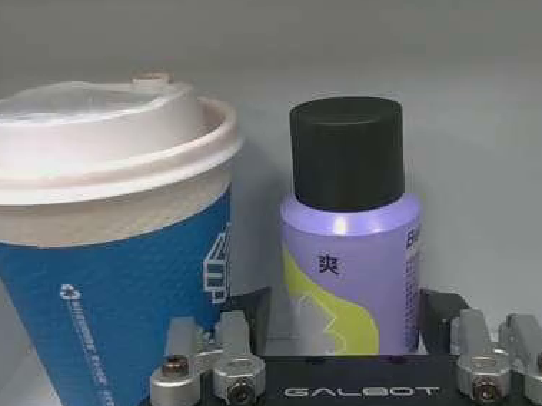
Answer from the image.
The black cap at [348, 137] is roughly 3.3 centimeters across.
